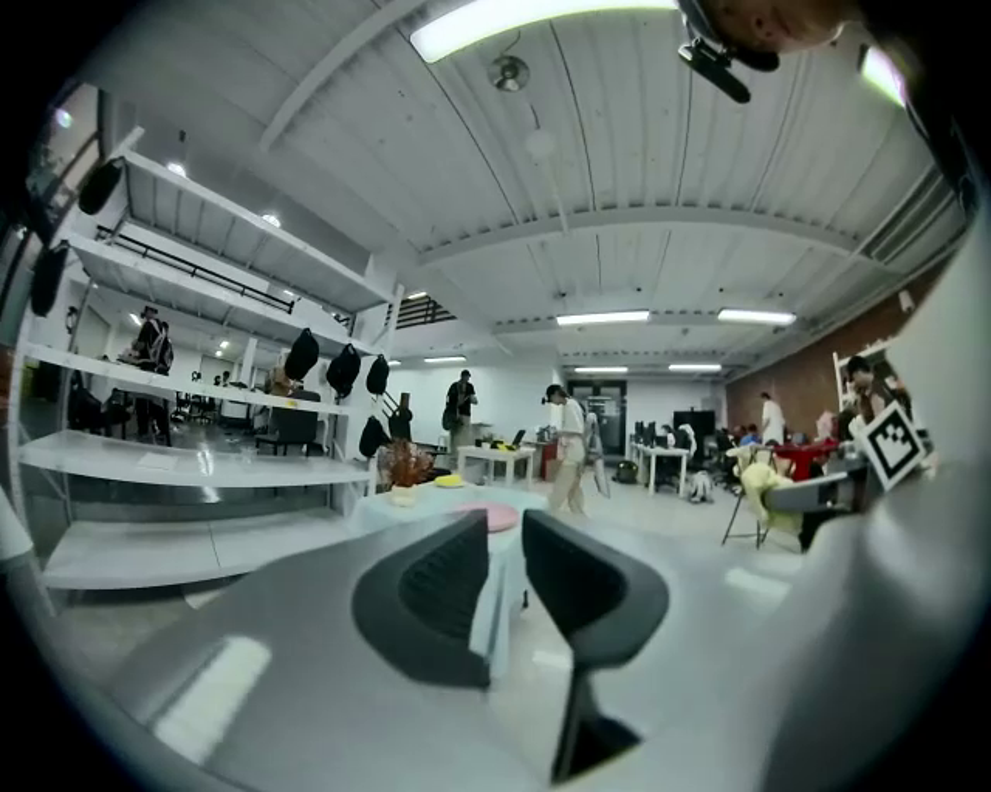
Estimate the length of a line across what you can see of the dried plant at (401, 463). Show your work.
True size ≈ 19.7 cm
Endpoints: (384, 463), (432, 463)
Size in pixels = 432 - 384 = 48 px
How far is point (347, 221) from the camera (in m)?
1.661
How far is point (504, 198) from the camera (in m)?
1.777
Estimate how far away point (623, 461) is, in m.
4.694
